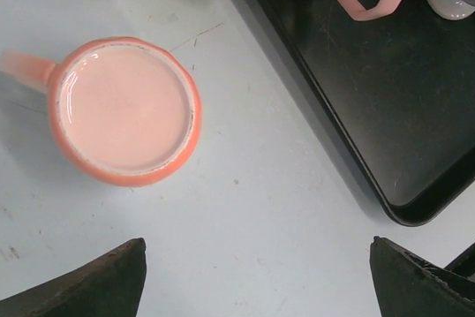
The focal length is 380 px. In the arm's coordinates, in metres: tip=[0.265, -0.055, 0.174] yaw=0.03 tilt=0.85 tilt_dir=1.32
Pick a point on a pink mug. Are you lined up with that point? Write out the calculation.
Pink mug: pixel (354, 8)
Going straight down, the gripper lands at: (199, 210)
Gap right in the image ≈ 0.106 m
Gap up in the image ≈ 0.148 m
Image right, in the arm's axes = (cos(yaw), sin(yaw)) = (cos(0.03), sin(0.03)) = (1.000, 0.030)
Image up, in the arm's axes = (-sin(yaw), cos(yaw)) = (-0.030, 1.000)
Move = gap right * image right + gap up * image up = 0.106 * (1.000, 0.030) + 0.148 * (-0.030, 1.000) = (0.102, 0.151) m
Goal = tip + move = (0.265, -0.055) + (0.102, 0.151) = (0.367, 0.096) m
Distance to move = sqrt(0.102^2 + 0.151^2) = 0.182 m
Lined up (within 0.02 m)? 0.182 >= 0.02, so no
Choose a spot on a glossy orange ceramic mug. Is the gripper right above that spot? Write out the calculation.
Glossy orange ceramic mug: pixel (123, 98)
Going straight down, the gripper lands at: (199, 210)
Gap right in the image ≈ -0.052 m
Gap up in the image ≈ 0.070 m
Image right, in the arm's axes = (cos(yaw), sin(yaw)) = (cos(0.03), sin(0.03)) = (1.000, 0.030)
Image up, in the arm's axes = (-sin(yaw), cos(yaw)) = (-0.030, 1.000)
Move = gap right * image right + gap up * image up = -0.052 * (1.000, 0.030) + 0.070 * (-0.030, 1.000) = (-0.054, 0.068) m
Goal = tip + move = (0.265, -0.055) + (-0.054, 0.068) = (0.211, 0.013) m
Distance to move = sqrt((-0.054)^2 + 0.068^2) = 0.087 m
Lined up (within 0.02 m)? 0.087 >= 0.02, so no
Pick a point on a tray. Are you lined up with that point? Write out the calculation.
Tray: pixel (432, 86)
Going straight down, the gripper lands at: (199, 210)
Gap right in the image ≈ 0.230 m
Gap up in the image ≈ 0.113 m
Image right, in the arm's axes = (cos(yaw), sin(yaw)) = (cos(0.03), sin(0.03)) = (1.000, 0.030)
Image up, in the arm's axes = (-sin(yaw), cos(yaw)) = (-0.030, 1.000)
Move = gap right * image right + gap up * image up = 0.230 * (1.000, 0.030) + 0.113 * (-0.030, 1.000) = (0.227, 0.120) m
Goal = tip + move = (0.265, -0.055) + (0.227, 0.120) = (0.492, 0.065) m
Distance to move = sqrt(0.227^2 + 0.120^2) = 0.257 m
Lined up (within 0.02 m)? 0.257 >= 0.02, so no
